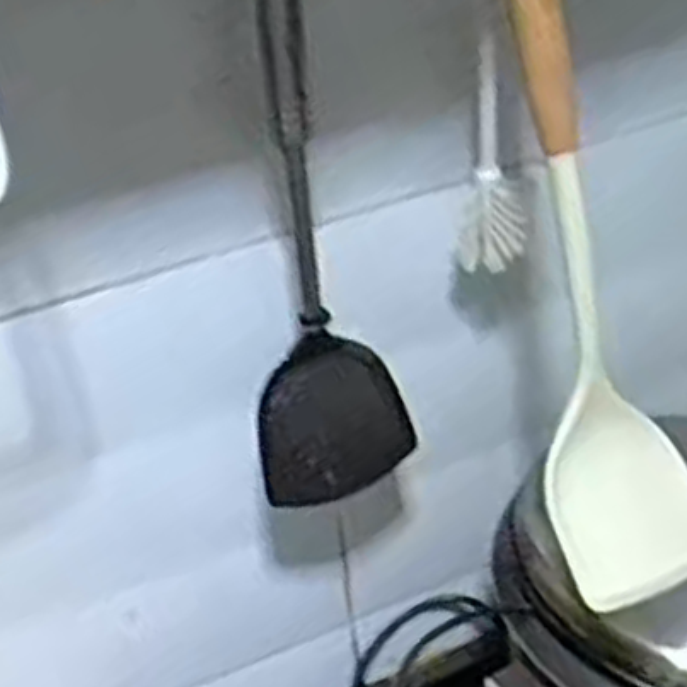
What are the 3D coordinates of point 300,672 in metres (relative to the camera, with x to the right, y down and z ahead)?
(-0.030, 0.233, 0.813)

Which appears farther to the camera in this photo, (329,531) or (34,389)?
(329,531)

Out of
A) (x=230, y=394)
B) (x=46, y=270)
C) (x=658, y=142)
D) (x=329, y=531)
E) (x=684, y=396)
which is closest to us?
(x=46, y=270)

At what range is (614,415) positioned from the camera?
2.073ft

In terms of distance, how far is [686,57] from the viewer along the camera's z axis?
0.909m

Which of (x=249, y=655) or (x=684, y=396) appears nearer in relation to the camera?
(x=249, y=655)

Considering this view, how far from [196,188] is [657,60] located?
488 mm

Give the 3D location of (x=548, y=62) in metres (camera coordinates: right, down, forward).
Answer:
(0.097, -0.134, 0.570)

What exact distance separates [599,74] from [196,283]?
0.515m

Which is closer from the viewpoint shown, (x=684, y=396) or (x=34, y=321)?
(x=34, y=321)

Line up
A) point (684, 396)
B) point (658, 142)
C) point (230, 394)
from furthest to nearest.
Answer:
1. point (684, 396)
2. point (658, 142)
3. point (230, 394)

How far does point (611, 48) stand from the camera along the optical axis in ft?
3.216

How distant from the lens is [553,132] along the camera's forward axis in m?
0.589

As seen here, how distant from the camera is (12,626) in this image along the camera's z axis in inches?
27.27

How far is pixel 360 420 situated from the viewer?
66.0 cm

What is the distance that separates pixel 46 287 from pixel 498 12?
0.875ft

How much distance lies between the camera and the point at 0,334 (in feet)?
1.966

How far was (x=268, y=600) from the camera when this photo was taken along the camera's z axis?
778 mm

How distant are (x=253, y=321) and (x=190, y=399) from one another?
59 millimetres

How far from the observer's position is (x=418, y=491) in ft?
2.594

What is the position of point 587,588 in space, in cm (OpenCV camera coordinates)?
(12.7, 12.8, 60.3)

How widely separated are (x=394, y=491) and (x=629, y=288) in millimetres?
400

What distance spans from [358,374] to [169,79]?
191 millimetres
